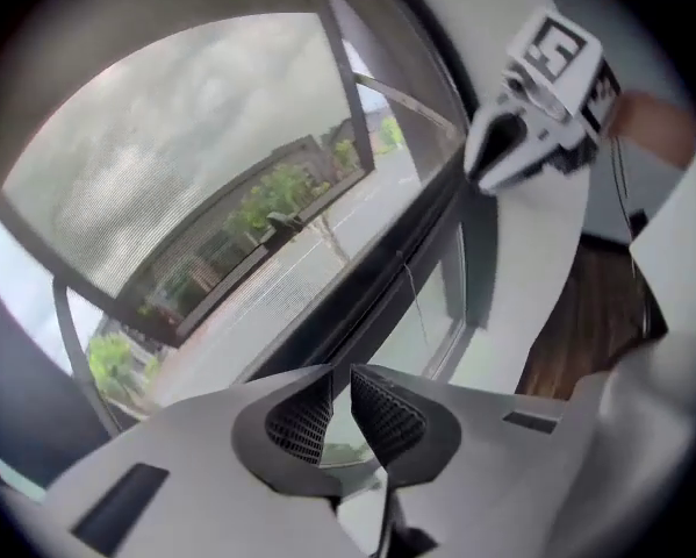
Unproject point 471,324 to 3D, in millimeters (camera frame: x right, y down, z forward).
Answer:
(681, 251, 848)

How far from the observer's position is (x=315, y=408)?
8.1cm

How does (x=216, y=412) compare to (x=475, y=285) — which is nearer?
(x=216, y=412)

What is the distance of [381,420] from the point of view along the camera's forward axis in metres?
0.071

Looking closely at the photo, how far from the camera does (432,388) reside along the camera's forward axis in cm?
6.5

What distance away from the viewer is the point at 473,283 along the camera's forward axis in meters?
0.677

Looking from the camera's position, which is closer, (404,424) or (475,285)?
(404,424)

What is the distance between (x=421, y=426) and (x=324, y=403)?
0.062m

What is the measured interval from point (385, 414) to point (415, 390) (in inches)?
0.76

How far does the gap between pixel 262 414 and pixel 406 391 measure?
0.059 meters

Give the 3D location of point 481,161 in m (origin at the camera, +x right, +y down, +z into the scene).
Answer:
(0.150, -0.131, 0.149)

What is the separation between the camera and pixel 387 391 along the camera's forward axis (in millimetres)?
70

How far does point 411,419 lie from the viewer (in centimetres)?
5.4

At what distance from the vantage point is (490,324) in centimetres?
72.9

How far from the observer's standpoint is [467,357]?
2.512 ft

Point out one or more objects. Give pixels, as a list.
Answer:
- insect screen [166, 148]
- dark bar [365, 292]
- thin cord [415, 305]

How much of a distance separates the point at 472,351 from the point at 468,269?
457mm
